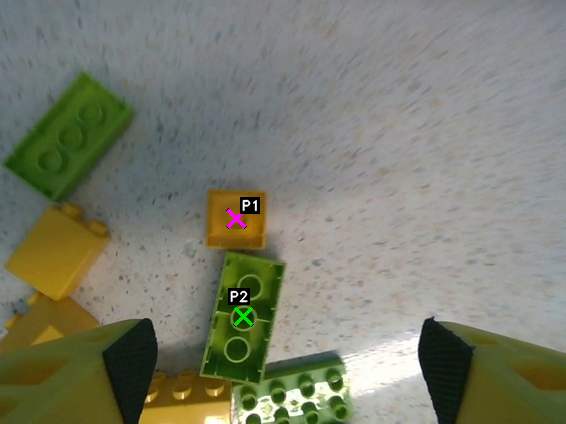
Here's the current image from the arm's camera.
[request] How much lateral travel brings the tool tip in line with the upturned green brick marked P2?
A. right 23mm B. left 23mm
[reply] B. left 23mm
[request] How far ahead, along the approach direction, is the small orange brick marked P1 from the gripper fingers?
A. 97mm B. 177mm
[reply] A. 97mm
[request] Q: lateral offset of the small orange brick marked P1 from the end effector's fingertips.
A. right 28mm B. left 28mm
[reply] B. left 28mm
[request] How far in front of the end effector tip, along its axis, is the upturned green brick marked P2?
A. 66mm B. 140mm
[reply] A. 66mm
